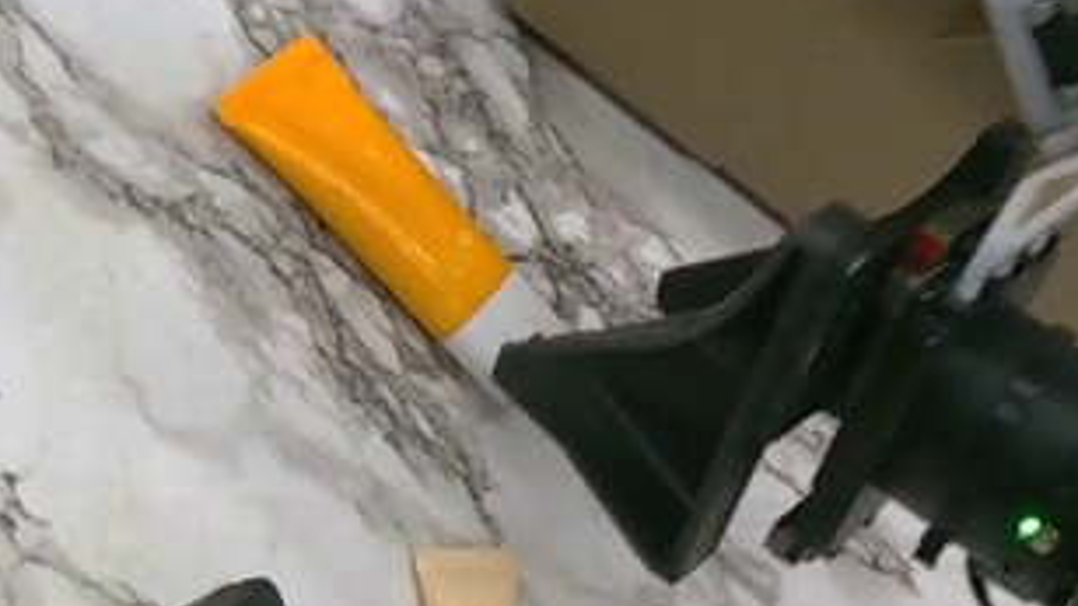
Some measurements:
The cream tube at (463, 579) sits thirty-nine centimetres from the camera.
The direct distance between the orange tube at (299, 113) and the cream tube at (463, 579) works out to fourteen centimetres.
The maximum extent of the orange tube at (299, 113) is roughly nine centimetres.
